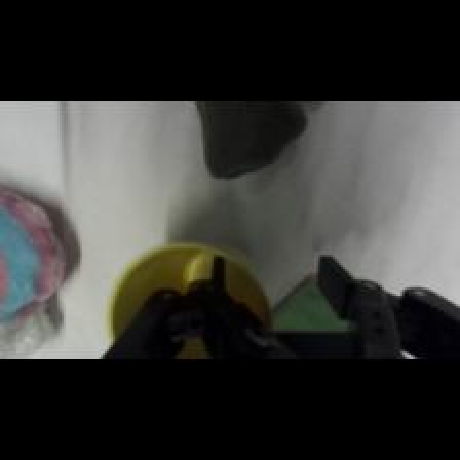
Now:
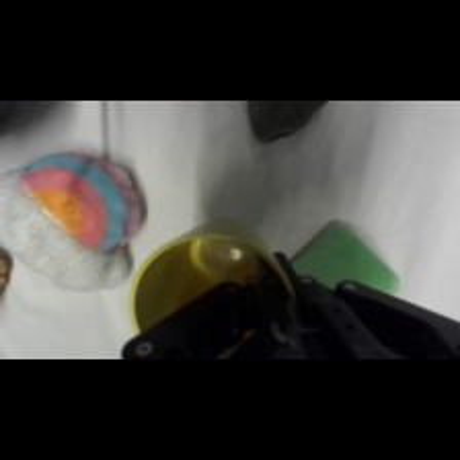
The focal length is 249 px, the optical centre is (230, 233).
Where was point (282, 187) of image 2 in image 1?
[249, 233]
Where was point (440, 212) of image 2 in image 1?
[443, 268]
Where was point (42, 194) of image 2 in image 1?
out of view
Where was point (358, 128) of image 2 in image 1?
[342, 165]
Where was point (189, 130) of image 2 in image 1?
[132, 160]
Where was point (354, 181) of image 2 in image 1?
[337, 229]
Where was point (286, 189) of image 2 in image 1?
[254, 236]
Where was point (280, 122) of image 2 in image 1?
[239, 157]
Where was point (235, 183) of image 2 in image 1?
[190, 227]
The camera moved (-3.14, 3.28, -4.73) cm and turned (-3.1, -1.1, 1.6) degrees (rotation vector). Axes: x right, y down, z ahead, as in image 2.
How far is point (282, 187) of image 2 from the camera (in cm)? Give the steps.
Match in image 1: (249, 233)
Lens distortion: small
Without the rotation = (249, 233) rotated by (3.1, 1.1, -1.6) degrees = (254, 219)
Shift in y = 219 - 187 = 32 px
Pixels from centre = 219 - 233 = -14 px
Depth = (focal length · move down - pixels from centre · move ahead) / shift = (249 · 3.28 - (-14) · (-4.73)) / 32 = (816.72 - 66.22) / 32 = 750.5 / 32 = 23.5 cm
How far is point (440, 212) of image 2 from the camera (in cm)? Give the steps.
Match in image 1: (443, 268)
Lens distortion: small
Without the rotation = (443, 268) rotated by (3.1, 1.1, -1.6) degrees = (451, 249)
Shift in y = 249 - 212 = 37 px
Pixels from centre = 249 - 233 = 16 px
Depth = (focal length · move down - pixels from centre · move ahead) / shift = (249 · 3.28 - 16 · (-4.73)) / 37 = (816.72 - (-75.68)) / 37 = 892.4 / 37 = 24.1 cm
